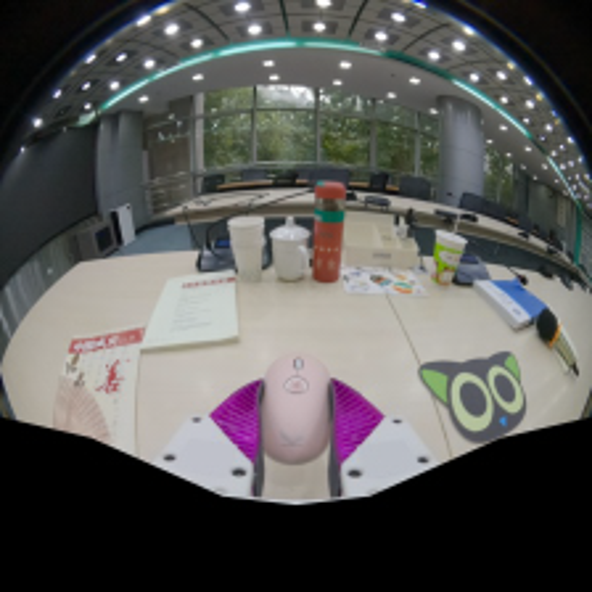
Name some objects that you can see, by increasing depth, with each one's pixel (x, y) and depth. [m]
1. white paper document: [196, 307], 0.428 m
2. red thermos bottle: [329, 196], 0.438 m
3. white paper cup: [447, 249], 0.460 m
4. white paper cup: [244, 231], 0.460 m
5. white ceramic mug: [289, 241], 0.471 m
6. white paper cup: [247, 255], 0.495 m
7. sticker sheet: [355, 278], 0.551 m
8. beige tissue box: [371, 239], 0.620 m

